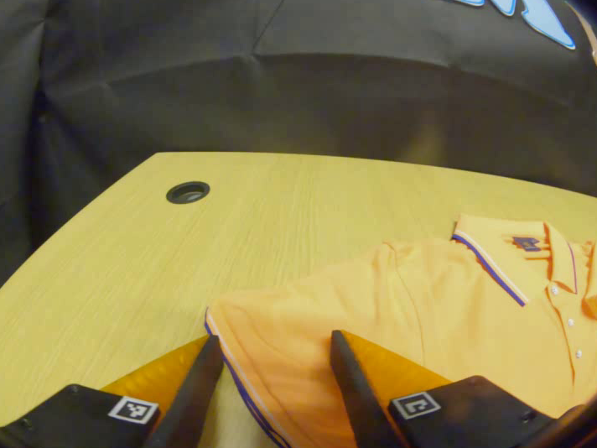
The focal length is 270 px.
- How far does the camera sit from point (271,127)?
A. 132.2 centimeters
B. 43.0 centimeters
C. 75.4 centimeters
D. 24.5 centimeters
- B.
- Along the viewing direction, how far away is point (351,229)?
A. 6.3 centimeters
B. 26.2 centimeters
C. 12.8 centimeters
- B.
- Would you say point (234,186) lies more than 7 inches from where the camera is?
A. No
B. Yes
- B.
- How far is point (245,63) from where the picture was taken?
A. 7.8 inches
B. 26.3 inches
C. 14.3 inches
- C.
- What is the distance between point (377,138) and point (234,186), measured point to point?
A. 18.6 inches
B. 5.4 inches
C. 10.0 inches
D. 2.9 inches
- C.
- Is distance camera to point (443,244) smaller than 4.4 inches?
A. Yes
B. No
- B.
